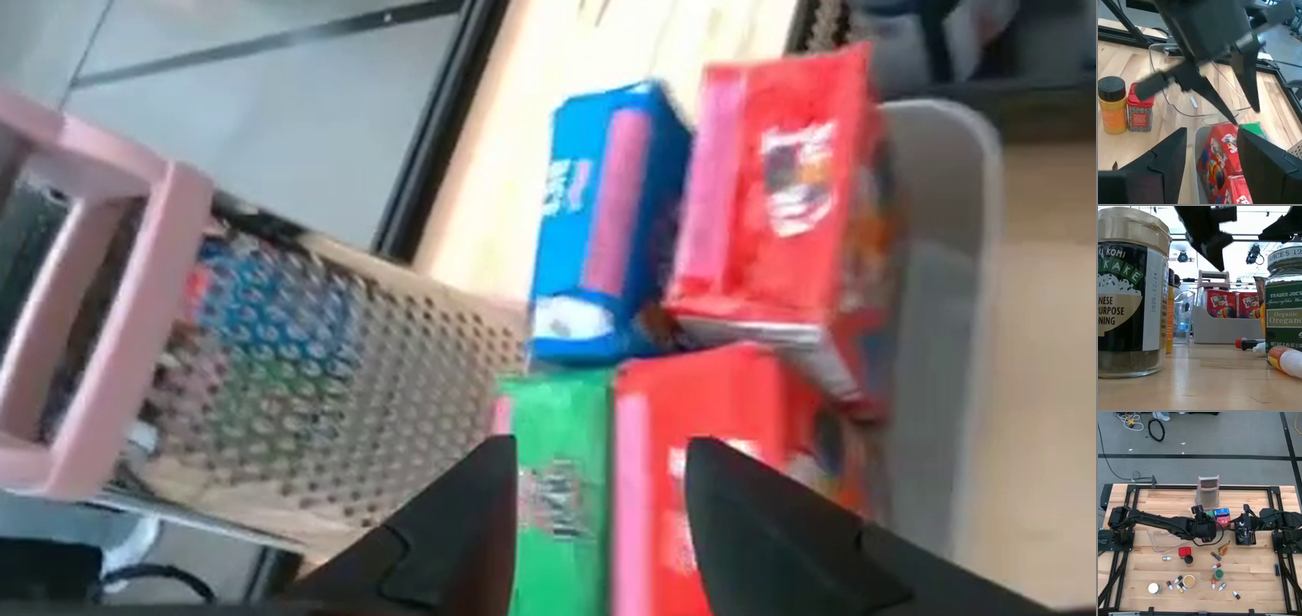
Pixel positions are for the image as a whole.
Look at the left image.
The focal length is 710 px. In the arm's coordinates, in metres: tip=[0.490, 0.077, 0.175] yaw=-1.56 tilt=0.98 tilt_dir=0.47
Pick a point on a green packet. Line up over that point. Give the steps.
Green packet: at (559, 486)
Going straight down, the gripper lands at: (857, 606)
Error right in the image ≈ -0.039 m
Error up in the image ≈ 0.017 m
Image right, in the arm's axes = (cos(yaw), sin(yaw)) = (cos(-1.56), sin(-1.56)) = (0.011, -1.000)
Image up, in the arm's axes = (-sin(yaw), cos(yaw)) = (1.000, 0.011)
Move = error right * image right + error up * image up = -0.039 * (0.011, -1.000) + 0.017 * (1.000, 0.011) = (0.017, 0.039) m
New position = tip + move = (0.490, 0.077) + (0.017, 0.039) = (0.507, 0.116) m
Distance to move = sqrt(0.017^2 + 0.039^2) = 0.043 m
Already lined up (within 0.02 m)? 0.043 >= 0.02, so no
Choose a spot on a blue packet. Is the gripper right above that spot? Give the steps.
Blue packet: at (601, 228)
Going straight down, the gripper lands at: (857, 606)
Error right in the image ≈ -0.018 m
Error up in the image ≈ 0.081 m
Image right, in the arm's axes = (cos(yaw), sin(yaw)) = (cos(-1.56), sin(-1.56)) = (0.011, -1.000)
Image up, in the arm's axes = (-sin(yaw), cos(yaw)) = (1.000, 0.011)
Move = error right * image right + error up * image up = -0.018 * (0.011, -1.000) + 0.081 * (1.000, 0.011) = (0.081, 0.019) m
New position = tip + move = (0.490, 0.077) + (0.081, 0.019) = (0.571, 0.096) m
Distance to move = sqrt(0.081^2 + 0.019^2) = 0.083 m
Lined up (within 0.02 m)? 0.083 >= 0.02, so no
